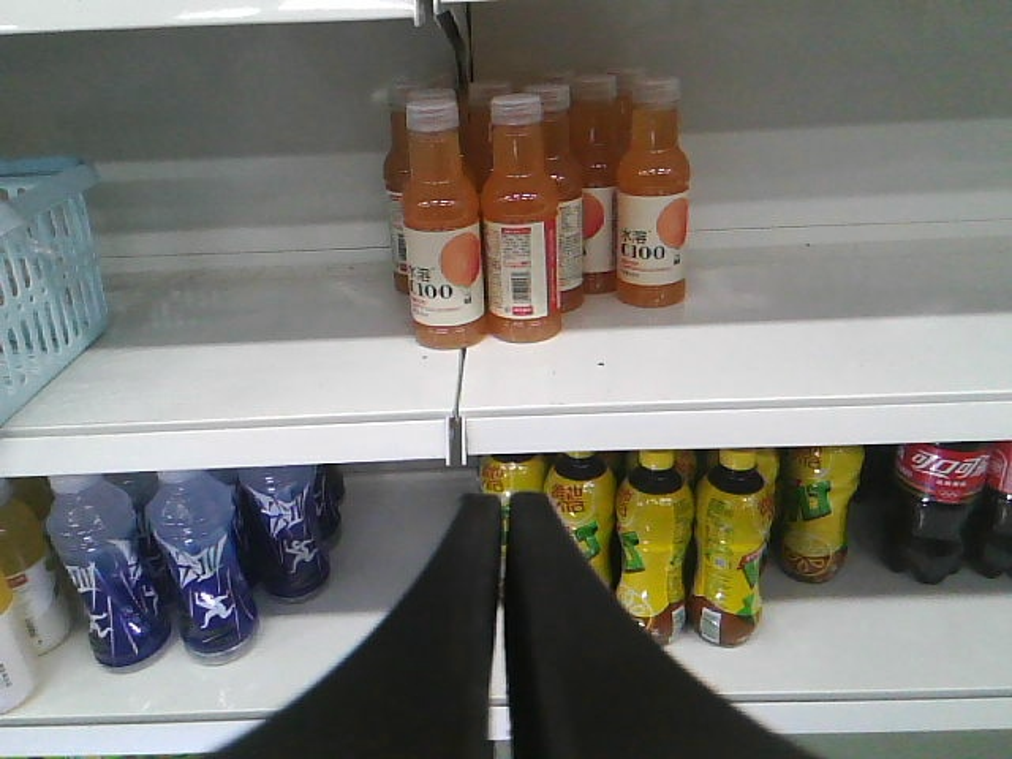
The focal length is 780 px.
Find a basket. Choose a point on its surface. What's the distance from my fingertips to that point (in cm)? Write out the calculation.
Where the fingertips would meet: at (502, 548), depth ≈ 12.0 cm
Basket: at (54, 309), depth ≈ 62.9 cm
Ahead = object depth − fingertip depth = 62.9 − 12.0 = 50.9 cm
Right of the fingertips ≈ -35.7 cm
Down from the fingertips ≈ -6.5 cm
Total distance = √(ahead² + right² + down²) = √(50.9² + (-35.7)² + (-6.5)²) = 62.5 cm
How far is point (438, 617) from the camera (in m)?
0.081
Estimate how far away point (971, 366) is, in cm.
58.3
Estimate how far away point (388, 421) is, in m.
0.561
